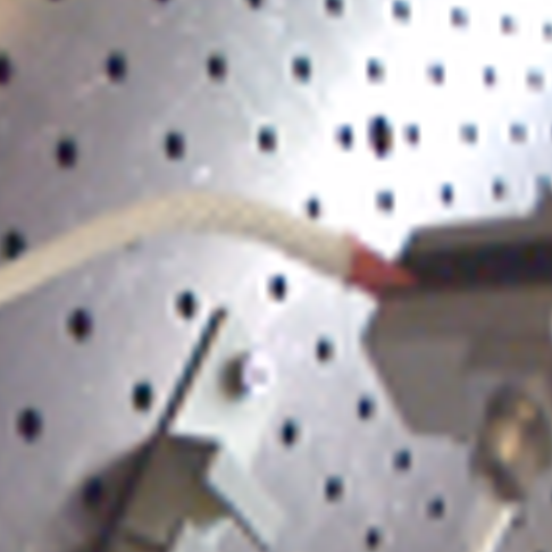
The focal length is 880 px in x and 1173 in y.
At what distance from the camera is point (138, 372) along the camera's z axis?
246 millimetres

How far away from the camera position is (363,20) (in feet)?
1.009

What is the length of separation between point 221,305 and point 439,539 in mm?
123

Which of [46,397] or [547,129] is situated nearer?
[46,397]

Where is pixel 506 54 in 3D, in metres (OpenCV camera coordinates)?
(0.098, -0.071, 0.363)

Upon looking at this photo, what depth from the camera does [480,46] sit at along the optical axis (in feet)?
1.152

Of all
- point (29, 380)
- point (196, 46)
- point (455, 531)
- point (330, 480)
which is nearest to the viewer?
point (29, 380)

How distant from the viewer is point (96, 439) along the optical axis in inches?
9.33

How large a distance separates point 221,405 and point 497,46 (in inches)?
7.09

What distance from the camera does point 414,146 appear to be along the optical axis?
0.324 m

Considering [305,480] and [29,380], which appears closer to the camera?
[29,380]

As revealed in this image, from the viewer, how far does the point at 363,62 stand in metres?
0.307

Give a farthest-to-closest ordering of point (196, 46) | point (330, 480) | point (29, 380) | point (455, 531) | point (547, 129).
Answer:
point (547, 129) → point (455, 531) → point (330, 480) → point (196, 46) → point (29, 380)

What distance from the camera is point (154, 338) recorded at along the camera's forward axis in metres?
0.250

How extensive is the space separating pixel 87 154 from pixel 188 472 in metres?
0.071

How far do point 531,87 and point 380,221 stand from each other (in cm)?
11.0

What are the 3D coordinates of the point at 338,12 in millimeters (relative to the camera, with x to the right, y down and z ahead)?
(22, -69, 302)

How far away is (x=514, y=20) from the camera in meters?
0.368

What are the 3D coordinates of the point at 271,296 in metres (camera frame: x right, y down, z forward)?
(-0.001, 0.005, 0.283)

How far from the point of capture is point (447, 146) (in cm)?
33.5

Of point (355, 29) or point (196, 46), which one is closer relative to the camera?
point (196, 46)

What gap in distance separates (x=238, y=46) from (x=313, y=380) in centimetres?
8.5
